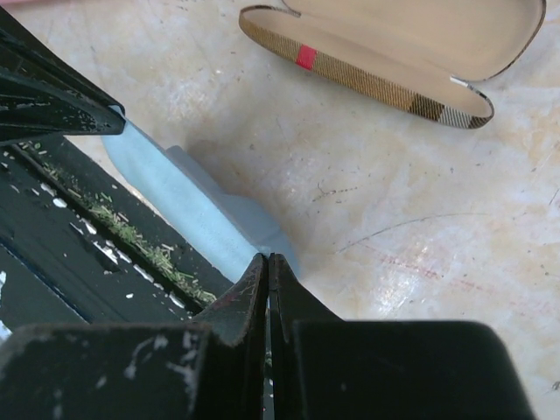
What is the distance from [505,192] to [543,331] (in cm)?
9.5

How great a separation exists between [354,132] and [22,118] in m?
0.189

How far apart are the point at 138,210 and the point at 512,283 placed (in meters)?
0.281

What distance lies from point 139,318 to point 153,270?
3.8cm

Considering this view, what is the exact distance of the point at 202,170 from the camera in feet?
0.830

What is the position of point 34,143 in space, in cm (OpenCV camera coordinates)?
(-20.2, -5.7, 27.9)

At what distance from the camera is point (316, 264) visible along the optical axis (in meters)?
0.246

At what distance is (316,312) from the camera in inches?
3.29

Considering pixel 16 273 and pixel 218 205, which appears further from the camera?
pixel 16 273

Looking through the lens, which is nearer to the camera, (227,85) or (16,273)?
(227,85)

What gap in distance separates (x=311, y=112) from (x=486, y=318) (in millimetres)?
186

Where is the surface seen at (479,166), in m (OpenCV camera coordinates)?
(0.133, -0.031, 0.227)

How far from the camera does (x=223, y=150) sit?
0.831 ft

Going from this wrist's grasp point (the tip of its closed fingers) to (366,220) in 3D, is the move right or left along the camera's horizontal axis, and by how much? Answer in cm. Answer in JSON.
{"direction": "right", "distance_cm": 6.4}

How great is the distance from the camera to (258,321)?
0.077 metres

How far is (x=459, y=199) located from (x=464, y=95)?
0.225 ft

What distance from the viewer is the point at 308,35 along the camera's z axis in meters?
0.234

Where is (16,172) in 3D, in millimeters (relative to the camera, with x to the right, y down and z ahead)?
(-217, -33, 279)

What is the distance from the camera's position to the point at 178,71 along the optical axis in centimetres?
25.6

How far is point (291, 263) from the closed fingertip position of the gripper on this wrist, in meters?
0.093

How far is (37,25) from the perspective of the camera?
0.893 ft

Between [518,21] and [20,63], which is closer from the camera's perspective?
[20,63]

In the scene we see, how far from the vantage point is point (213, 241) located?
6.39 inches

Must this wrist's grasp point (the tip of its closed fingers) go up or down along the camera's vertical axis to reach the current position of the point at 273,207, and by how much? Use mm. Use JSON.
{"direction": "up", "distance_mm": 24}

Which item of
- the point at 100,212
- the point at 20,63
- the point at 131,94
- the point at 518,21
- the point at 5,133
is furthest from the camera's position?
the point at 100,212

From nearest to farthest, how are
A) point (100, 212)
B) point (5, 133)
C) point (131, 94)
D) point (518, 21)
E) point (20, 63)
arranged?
point (20, 63)
point (5, 133)
point (518, 21)
point (131, 94)
point (100, 212)

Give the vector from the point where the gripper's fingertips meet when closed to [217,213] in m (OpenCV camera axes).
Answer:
(-0.026, -0.020, 0.014)
